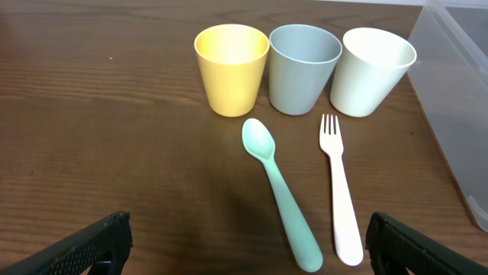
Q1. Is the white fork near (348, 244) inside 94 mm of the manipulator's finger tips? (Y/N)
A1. N

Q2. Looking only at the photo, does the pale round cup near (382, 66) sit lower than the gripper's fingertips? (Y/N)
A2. N.

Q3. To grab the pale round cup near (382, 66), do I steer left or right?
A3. Confirmed: right.

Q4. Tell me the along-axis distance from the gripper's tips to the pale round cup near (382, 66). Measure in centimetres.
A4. Still 17.5 cm.

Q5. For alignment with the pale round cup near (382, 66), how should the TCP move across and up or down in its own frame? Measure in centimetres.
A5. You'd move 13.3 cm to the right and 3.0 cm up.

